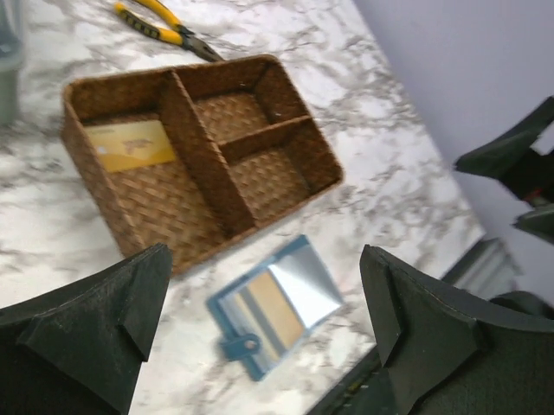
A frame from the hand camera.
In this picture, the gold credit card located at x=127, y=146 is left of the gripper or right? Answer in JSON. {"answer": "left"}
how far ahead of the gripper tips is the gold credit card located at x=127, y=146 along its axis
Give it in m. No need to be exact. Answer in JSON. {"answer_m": 0.21}
